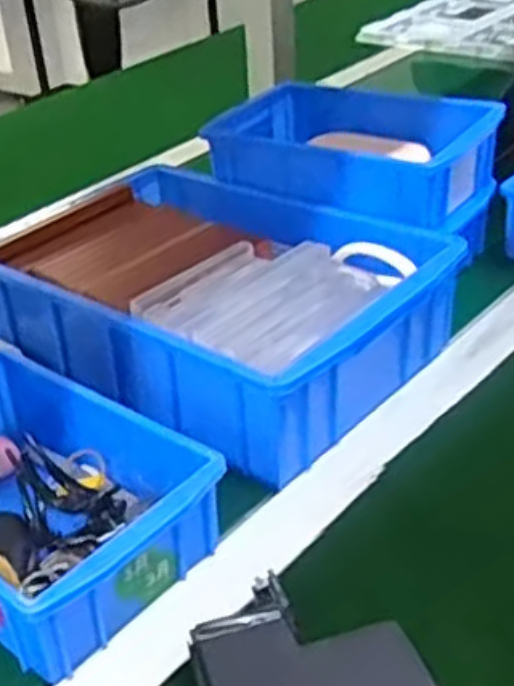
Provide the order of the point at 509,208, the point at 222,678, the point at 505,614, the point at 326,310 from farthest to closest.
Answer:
the point at 509,208 → the point at 326,310 → the point at 505,614 → the point at 222,678

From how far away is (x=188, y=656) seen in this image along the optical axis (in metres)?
0.427

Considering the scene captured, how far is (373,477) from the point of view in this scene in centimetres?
56.1

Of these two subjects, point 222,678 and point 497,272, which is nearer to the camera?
point 222,678

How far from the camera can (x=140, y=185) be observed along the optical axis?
790 millimetres

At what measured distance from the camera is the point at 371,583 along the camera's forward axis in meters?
0.489

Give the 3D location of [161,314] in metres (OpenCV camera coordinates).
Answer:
(-0.059, -0.017, 0.564)

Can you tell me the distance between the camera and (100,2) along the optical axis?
1526 millimetres

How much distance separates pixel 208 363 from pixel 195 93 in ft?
2.092

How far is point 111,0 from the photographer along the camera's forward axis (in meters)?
1.537

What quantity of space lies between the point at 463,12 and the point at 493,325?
94.2 cm

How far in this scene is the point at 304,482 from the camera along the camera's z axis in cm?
55.6

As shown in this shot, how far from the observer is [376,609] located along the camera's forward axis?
471 mm

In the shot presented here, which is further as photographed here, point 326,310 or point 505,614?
point 326,310

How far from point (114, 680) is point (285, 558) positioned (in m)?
0.115

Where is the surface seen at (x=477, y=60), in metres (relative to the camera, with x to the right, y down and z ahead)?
(0.293, -0.379, 1.292)

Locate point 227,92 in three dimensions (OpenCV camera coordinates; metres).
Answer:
(-0.037, -0.293, 1.103)

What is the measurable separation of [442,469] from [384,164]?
0.222 meters

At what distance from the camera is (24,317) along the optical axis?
2.138 ft

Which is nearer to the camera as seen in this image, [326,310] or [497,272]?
[326,310]

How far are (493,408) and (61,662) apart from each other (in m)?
0.325

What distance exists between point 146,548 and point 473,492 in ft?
0.671

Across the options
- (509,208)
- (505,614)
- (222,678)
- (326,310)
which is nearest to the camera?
(222,678)
